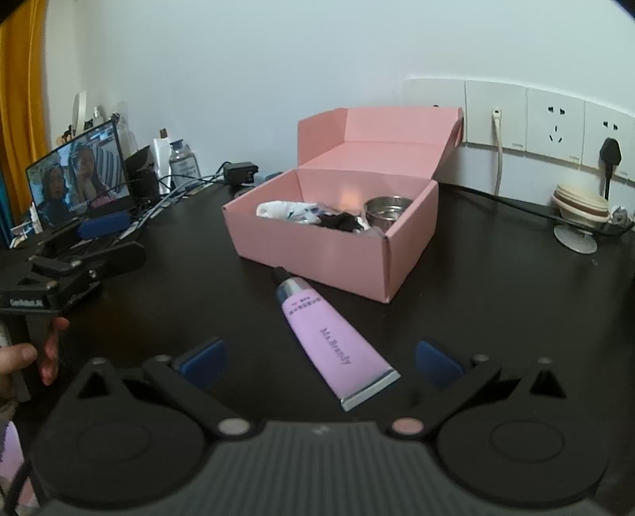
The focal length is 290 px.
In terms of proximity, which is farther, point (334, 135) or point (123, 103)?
point (123, 103)

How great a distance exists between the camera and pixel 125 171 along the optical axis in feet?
1.90

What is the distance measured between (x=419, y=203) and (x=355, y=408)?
0.514 ft

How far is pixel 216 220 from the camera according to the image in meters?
0.41

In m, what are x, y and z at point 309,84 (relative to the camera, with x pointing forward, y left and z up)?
(0.429, 0.017, 0.316)

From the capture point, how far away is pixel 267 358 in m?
0.19

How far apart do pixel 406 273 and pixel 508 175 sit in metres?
0.26

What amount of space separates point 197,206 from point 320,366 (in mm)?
417

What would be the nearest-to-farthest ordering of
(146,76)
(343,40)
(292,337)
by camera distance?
(292,337), (343,40), (146,76)

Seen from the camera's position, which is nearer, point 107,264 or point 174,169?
point 107,264

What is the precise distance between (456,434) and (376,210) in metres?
0.25

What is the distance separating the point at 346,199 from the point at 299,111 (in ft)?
0.83

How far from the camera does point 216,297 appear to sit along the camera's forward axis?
10.10 inches

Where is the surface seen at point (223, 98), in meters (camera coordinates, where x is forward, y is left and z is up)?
(0.541, 0.210, 0.376)

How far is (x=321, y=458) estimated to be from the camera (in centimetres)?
4.6

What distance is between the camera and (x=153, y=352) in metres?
0.21

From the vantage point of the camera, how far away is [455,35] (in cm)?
26.6

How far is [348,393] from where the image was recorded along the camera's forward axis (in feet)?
0.52

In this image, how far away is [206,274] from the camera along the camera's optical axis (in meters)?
0.29

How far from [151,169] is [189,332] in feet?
2.18

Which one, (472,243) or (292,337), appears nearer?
(292,337)

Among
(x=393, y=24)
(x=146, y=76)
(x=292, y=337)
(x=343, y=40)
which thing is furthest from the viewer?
(x=146, y=76)

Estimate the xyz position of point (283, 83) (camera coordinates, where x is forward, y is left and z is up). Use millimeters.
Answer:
(451, 65, 338)
